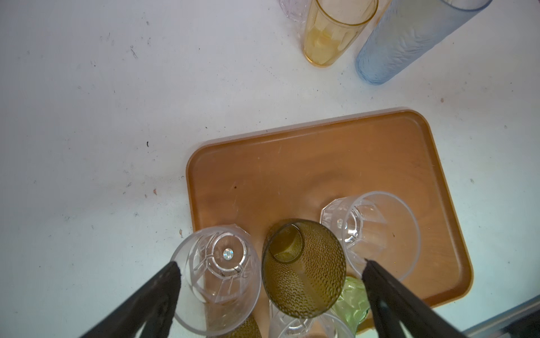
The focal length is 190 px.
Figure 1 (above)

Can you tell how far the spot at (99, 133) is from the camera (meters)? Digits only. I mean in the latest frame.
0.262
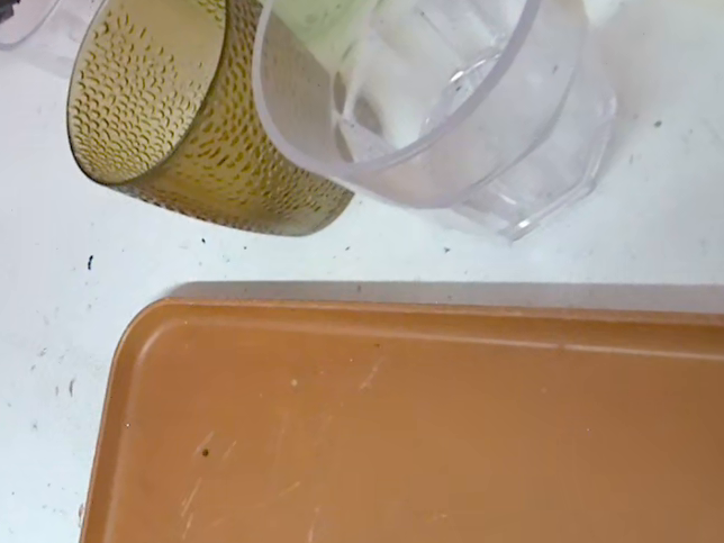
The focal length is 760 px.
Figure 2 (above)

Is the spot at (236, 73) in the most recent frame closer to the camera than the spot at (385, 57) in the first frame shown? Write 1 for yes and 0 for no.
1
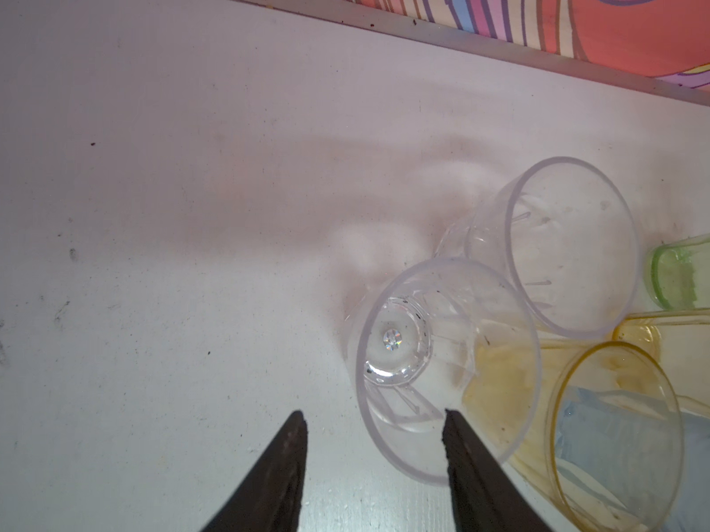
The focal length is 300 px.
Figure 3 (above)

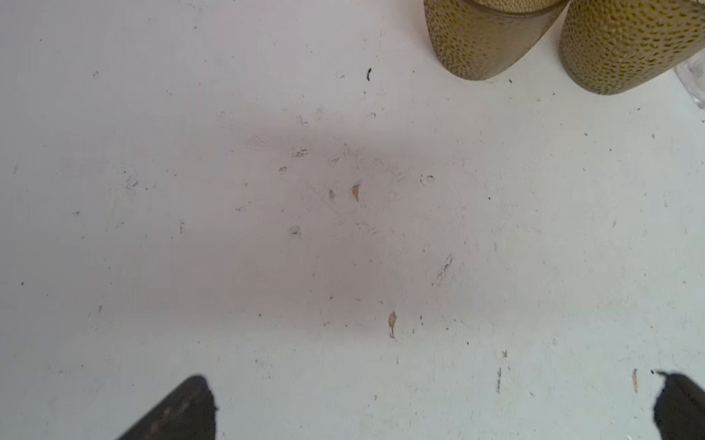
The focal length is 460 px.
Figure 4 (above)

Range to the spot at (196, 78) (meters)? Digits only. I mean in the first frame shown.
0.289
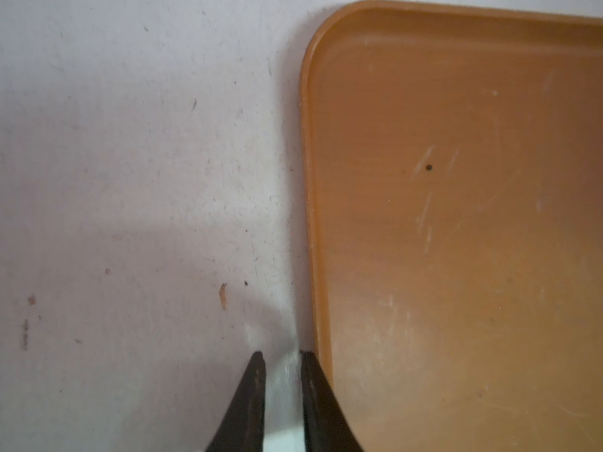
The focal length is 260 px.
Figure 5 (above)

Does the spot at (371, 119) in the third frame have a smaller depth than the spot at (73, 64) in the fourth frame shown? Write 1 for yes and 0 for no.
1
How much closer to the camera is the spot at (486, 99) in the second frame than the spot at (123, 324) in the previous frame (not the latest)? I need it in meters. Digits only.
0.050
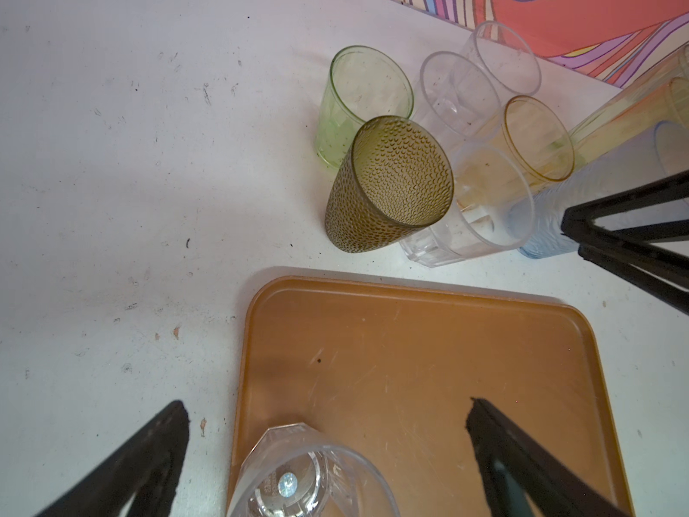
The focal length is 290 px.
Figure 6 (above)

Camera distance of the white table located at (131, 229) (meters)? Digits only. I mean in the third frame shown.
0.182
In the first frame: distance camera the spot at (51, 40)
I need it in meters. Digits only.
0.274
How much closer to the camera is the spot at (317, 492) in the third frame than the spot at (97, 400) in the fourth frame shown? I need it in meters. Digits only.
0.043
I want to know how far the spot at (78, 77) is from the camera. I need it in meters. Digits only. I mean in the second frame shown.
0.265
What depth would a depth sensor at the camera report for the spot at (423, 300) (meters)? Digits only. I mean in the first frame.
0.273
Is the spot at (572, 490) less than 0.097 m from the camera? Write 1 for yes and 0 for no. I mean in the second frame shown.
0
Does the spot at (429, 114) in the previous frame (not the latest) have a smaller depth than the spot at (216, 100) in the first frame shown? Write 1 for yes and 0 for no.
1
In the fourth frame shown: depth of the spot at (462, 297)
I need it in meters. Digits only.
0.227
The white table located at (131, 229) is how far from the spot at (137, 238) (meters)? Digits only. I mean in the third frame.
0.006
